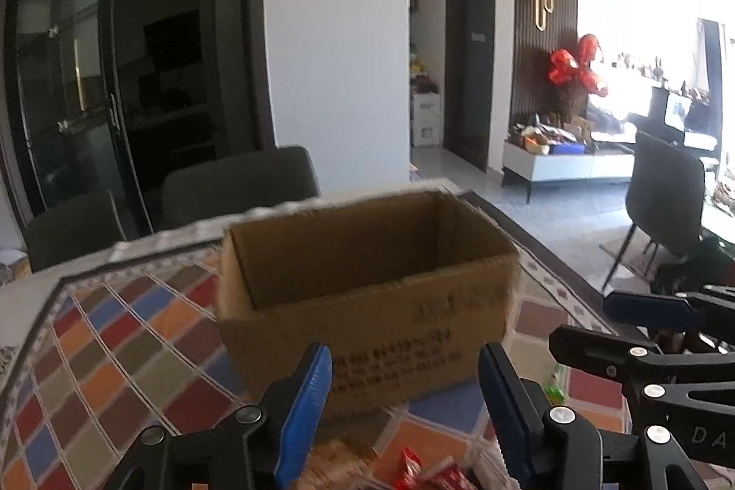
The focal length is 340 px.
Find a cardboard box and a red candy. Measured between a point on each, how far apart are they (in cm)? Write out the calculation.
Cardboard box: pixel (400, 320), depth ≈ 24.0 cm
Red candy: pixel (407, 483), depth ≈ 22.5 cm
Gap across the image ≈ 13.0 cm
Depth gap = 24.0 - 22.5 = 1.5 cm
Total distance = √(gap across the image² + depth gap²) = √(13.0² + 1.5²) = 13.1 cm
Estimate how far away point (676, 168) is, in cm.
91.9
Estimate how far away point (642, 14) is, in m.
2.051
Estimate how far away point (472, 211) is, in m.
0.316
